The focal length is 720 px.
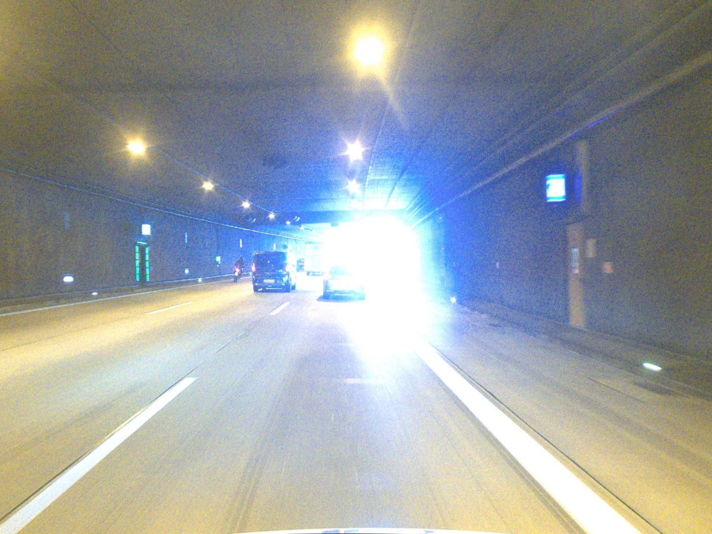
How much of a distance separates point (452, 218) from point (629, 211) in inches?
828

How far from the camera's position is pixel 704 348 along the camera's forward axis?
10.7 meters

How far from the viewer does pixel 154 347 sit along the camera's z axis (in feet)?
41.8

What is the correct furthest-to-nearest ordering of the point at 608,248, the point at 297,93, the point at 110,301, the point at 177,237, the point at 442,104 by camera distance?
the point at 177,237
the point at 110,301
the point at 442,104
the point at 297,93
the point at 608,248

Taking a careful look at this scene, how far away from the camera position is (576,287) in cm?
1626

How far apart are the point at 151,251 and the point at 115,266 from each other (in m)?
6.22

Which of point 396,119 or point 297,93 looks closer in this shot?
point 297,93

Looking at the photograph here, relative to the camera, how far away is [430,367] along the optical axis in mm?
10603

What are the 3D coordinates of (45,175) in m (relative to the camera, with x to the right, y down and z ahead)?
(-11.21, -3.12, 25.66)

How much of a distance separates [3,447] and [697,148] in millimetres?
9751

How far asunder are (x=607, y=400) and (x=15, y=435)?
20.2 feet

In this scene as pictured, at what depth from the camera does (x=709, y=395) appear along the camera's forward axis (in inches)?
336

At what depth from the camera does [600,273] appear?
14.6 metres

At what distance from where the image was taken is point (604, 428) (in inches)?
268

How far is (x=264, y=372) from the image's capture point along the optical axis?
1003 centimetres

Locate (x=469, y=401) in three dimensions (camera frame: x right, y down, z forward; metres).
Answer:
(1.26, 1.42, 8.02)

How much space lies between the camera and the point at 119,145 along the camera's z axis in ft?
71.7

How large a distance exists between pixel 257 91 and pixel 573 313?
8487 millimetres

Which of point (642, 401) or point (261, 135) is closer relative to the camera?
point (642, 401)

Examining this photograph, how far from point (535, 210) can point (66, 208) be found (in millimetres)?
18631

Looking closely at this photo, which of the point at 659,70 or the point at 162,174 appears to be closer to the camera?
the point at 659,70

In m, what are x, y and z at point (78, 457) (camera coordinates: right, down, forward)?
(-2.17, 1.42, 5.59)

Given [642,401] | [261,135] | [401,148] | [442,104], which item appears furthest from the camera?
[401,148]
